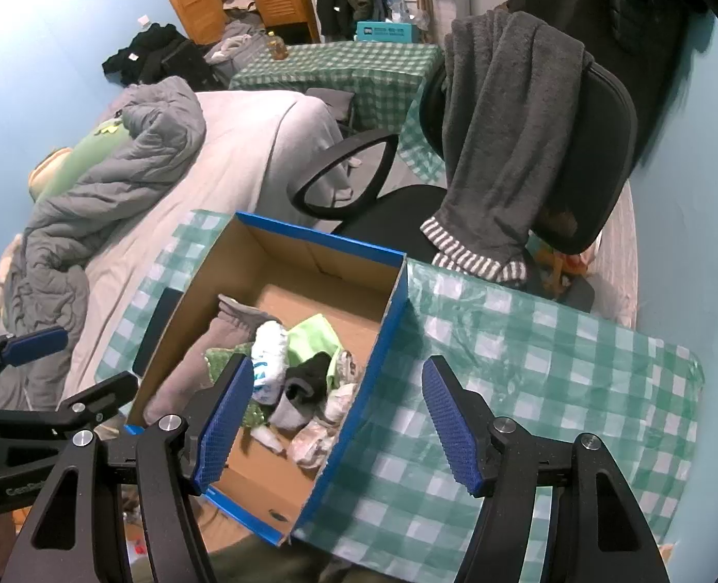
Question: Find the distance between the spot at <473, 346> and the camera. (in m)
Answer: roughly 0.369 m

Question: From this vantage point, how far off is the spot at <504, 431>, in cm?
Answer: roughly 8.3 cm

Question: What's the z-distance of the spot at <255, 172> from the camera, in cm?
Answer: roughly 95.5 cm

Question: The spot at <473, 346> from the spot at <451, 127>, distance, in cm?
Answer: roughly 45.2 cm

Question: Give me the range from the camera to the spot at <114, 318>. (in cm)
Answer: roughly 78.4 cm

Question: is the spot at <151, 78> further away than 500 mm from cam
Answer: yes

